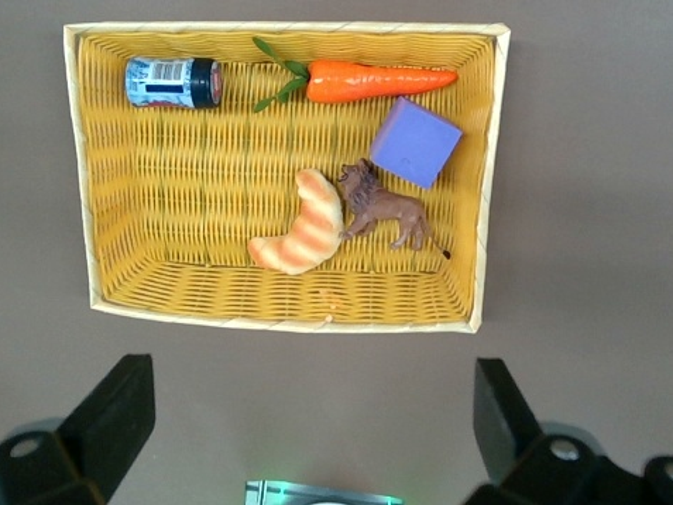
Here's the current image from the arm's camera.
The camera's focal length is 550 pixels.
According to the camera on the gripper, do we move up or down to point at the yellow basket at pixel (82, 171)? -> Up
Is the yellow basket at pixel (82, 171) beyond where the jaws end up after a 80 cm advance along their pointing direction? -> No
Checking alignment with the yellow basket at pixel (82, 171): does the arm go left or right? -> Left
